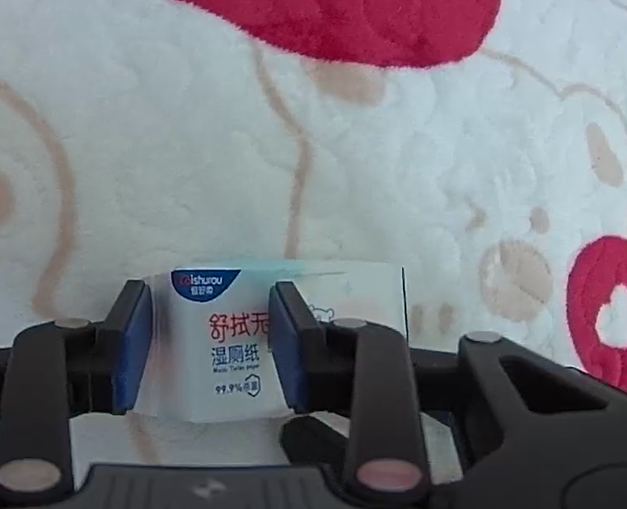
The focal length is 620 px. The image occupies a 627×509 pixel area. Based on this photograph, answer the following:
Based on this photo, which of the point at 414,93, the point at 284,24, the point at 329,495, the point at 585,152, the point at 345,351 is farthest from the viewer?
the point at 585,152

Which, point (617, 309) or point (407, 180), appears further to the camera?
point (617, 309)

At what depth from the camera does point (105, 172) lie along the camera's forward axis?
0.166 meters

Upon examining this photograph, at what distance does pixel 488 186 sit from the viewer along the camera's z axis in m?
0.243

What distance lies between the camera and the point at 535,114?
10.38 inches

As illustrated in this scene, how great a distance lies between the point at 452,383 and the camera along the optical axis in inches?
4.03

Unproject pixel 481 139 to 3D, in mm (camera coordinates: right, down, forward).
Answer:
(70, -45, 243)

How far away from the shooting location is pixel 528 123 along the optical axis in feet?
0.854

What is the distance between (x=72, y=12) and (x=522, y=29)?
205 millimetres

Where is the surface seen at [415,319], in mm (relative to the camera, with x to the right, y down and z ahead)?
(37, 23, 218)

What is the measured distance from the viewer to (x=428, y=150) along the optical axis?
8.95 inches

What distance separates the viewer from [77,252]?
6.31 inches

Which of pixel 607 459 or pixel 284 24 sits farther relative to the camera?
pixel 284 24

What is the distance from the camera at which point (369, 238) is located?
0.689 feet

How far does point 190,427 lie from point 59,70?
11.1 centimetres

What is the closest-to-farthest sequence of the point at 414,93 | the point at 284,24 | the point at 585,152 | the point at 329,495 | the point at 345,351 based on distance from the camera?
the point at 329,495 → the point at 345,351 → the point at 284,24 → the point at 414,93 → the point at 585,152

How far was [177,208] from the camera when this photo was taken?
0.176 m

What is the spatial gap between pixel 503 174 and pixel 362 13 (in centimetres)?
8.8

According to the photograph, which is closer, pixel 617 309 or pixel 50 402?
pixel 50 402

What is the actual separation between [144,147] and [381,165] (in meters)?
0.085

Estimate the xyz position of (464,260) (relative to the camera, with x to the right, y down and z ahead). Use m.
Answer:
(0.058, 0.003, 0.231)

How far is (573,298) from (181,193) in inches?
7.28

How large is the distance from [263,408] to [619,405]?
3.75 inches
